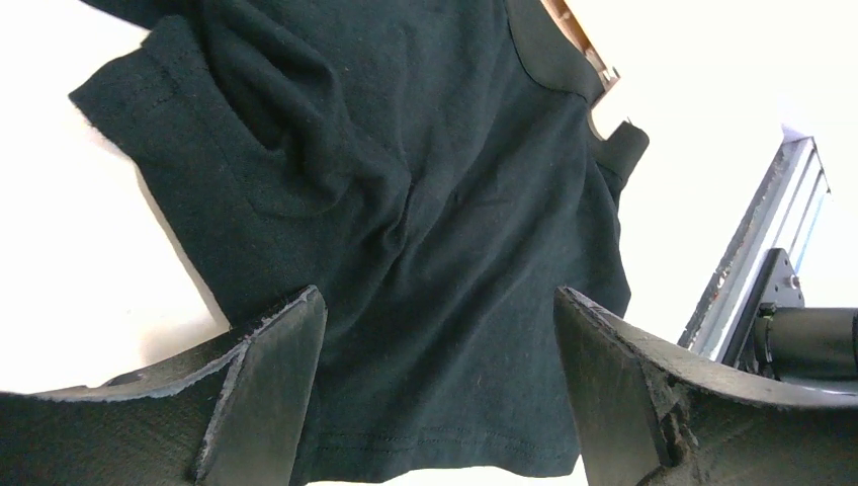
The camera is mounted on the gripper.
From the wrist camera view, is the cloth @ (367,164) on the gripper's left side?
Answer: yes
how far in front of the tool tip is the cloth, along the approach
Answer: roughly 0.037 meters
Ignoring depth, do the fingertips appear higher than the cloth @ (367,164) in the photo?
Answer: no
